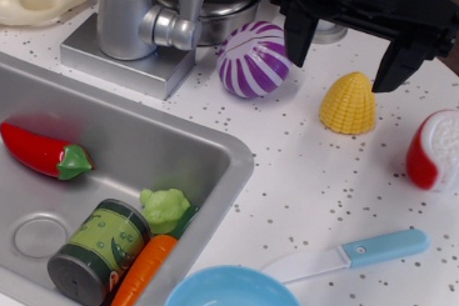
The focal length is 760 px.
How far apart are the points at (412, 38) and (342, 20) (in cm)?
3.9
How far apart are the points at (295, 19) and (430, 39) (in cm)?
7.2
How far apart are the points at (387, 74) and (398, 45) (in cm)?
2.4
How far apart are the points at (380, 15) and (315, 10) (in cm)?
3.6
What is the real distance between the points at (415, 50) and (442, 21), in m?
0.021
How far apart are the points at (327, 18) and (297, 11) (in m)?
0.021
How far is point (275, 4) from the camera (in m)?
0.434
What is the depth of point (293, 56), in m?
0.455
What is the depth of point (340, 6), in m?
0.423
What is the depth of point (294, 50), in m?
0.449
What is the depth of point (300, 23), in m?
0.425
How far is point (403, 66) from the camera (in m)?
0.425
